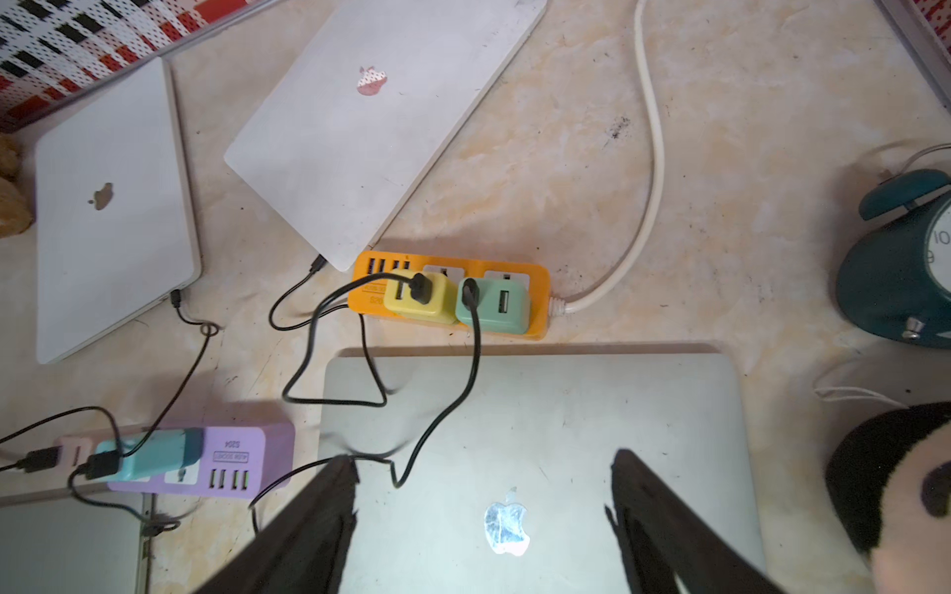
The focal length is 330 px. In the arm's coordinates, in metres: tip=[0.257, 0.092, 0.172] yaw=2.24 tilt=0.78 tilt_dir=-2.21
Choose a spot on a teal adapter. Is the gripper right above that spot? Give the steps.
Teal adapter: pixel (503, 308)
Where the gripper would land: (532, 431)
Gap right in the image ~ -0.009 m
Gap up in the image ~ 0.068 m
Image right, in the arm's axes = (cos(yaw), sin(yaw)) = (cos(2.24), sin(2.24)) = (-0.620, 0.784)
Image up, in the arm's axes = (-sin(yaw), cos(yaw)) = (-0.784, -0.620)
Move = gap right * image right + gap up * image up = -0.009 * (-0.620, 0.784) + 0.068 * (-0.784, -0.620) = (-0.048, -0.049) m
Goal = tip + move = (0.257, 0.092) + (-0.048, -0.049) = (0.209, 0.043) m
Length of the move = sqrt((-0.048)**2 + (-0.049)**2) = 0.069 m
Lined up (within 0.02 m)? 0.069 >= 0.02, so no
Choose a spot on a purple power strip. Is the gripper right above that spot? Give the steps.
Purple power strip: pixel (245, 454)
Where the gripper would land: (532, 431)
Gap right in the image ~ -0.223 m
Gap up in the image ~ -0.022 m
Image right, in the arm's axes = (cos(yaw), sin(yaw)) = (cos(2.24), sin(2.24)) = (-0.620, 0.784)
Image up, in the arm's axes = (-sin(yaw), cos(yaw)) = (-0.784, -0.620)
Move = gap right * image right + gap up * image up = -0.223 * (-0.620, 0.784) + (-0.022) * (-0.784, -0.620) = (0.156, -0.161) m
Goal = tip + move = (0.257, 0.092) + (0.156, -0.161) = (0.413, -0.069) m
Length of the move = sqrt(0.156**2 + (-0.161)**2) = 0.224 m
Lined up (within 0.02 m)? 0.224 >= 0.02, so no
